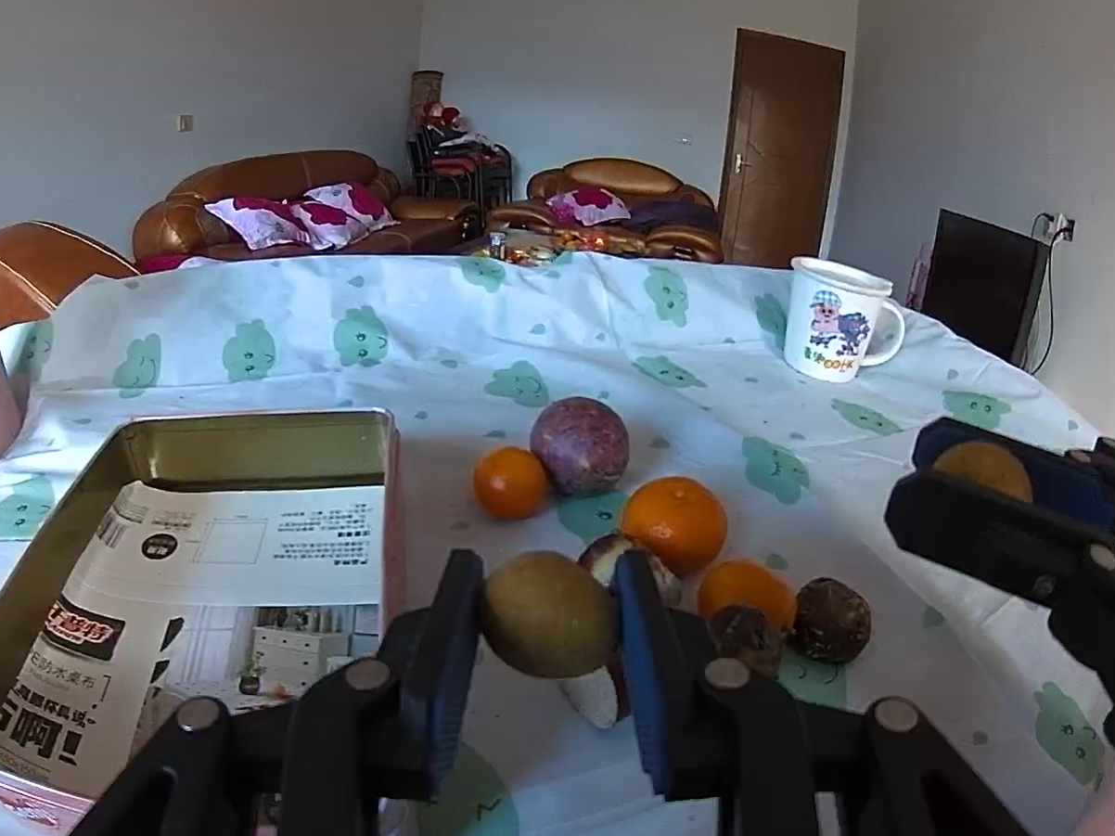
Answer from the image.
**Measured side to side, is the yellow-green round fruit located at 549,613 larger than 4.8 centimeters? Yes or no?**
no

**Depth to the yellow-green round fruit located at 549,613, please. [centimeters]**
around 10.0 centimeters

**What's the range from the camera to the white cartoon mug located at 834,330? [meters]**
around 0.449 meters

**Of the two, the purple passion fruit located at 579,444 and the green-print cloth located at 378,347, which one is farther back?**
the green-print cloth

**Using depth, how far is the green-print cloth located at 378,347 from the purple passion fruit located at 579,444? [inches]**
around 9.0 inches

